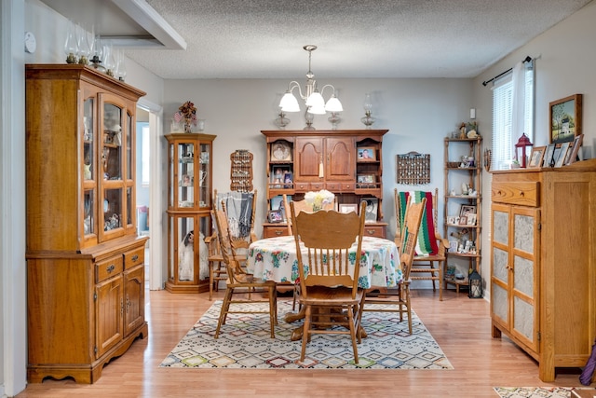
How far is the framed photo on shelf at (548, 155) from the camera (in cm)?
408.0
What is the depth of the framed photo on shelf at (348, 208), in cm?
616.8
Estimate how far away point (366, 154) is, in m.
6.168
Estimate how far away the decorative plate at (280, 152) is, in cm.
625.4
